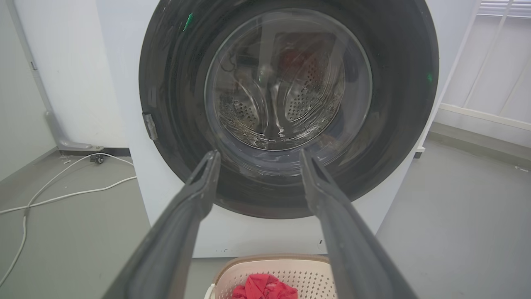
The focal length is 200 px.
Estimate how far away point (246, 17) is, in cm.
30.5
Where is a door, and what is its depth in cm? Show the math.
Pixel: (174, 104)
Opposite edges: (142, 109), (431, 109)
Size in the image = 431 - 142 = 289 px
Actual size ~ 49.4 cm
Depth = focal length * actual size / size in the image = 200 * 49.4 / 289 = 34.2 cm
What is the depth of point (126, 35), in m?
0.306
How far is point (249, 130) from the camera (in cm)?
45.0
